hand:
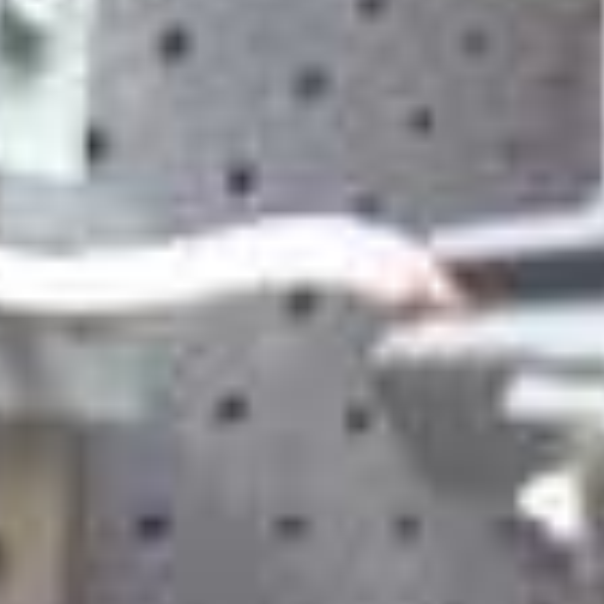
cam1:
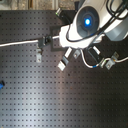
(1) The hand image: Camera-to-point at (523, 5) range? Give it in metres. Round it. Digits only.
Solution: 0.28
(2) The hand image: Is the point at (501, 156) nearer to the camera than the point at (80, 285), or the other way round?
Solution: point at (80, 285)
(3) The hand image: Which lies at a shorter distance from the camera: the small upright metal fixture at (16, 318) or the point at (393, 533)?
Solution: small upright metal fixture at (16, 318)
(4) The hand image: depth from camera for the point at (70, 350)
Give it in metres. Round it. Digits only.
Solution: 0.16
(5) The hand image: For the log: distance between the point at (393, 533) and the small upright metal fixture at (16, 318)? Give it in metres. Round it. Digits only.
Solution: 0.12
